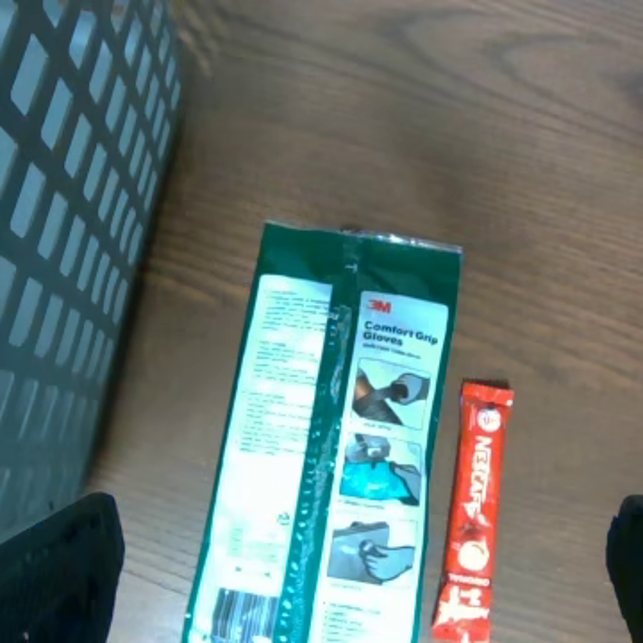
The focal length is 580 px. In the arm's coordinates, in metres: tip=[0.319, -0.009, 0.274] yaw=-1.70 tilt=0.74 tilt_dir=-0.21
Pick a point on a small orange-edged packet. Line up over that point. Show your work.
Small orange-edged packet: pixel (474, 617)
Where the gripper would land: (324, 497)
Offset right in the picture ≈ 0.091 m
Offset up in the picture ≈ -0.068 m
Picture right, in the arm's axes = (cos(yaw), sin(yaw)) = (cos(-1.70), sin(-1.70)) = (-0.129, -0.992)
Picture up, in the arm's axes = (-sin(yaw), cos(yaw)) = (0.992, -0.129)
Move = offset right * picture right + offset up * picture up = 0.091 * (-0.129, -0.992) + (-0.068) * (0.992, -0.129) = (-0.079, -0.081) m
Goal = tip + move = (0.319, -0.009) + (-0.079, -0.081) = (0.240, -0.090) m
Length of the move = sqrt((-0.079)^2 + (-0.081)^2) = 0.113 m
Already lined up (within 0.02 m)? 0.113 >= 0.02, so no
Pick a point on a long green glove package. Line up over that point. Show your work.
Long green glove package: pixel (311, 559)
Where the gripper would land: (324, 497)
Offset right in the picture ≈ -0.007 m
Offset up in the picture ≈ -0.035 m
Picture right, in the arm's axes = (cos(yaw), sin(yaw)) = (cos(-1.70), sin(-1.70)) = (-0.129, -0.992)
Picture up, in the arm's axes = (-sin(yaw), cos(yaw)) = (0.992, -0.129)
Move = offset right * picture right + offset up * picture up = -0.007 * (-0.129, -0.992) + (-0.035) * (0.992, -0.129) = (-0.034, 0.011) m
Goal = tip + move = (0.319, -0.009) + (-0.034, 0.011) = (0.285, 0.002) m
Length of the move = sqrt((-0.034)^2 + 0.011^2) = 0.036 m
Already lined up (within 0.02 m)? 0.036 >= 0.02, so no
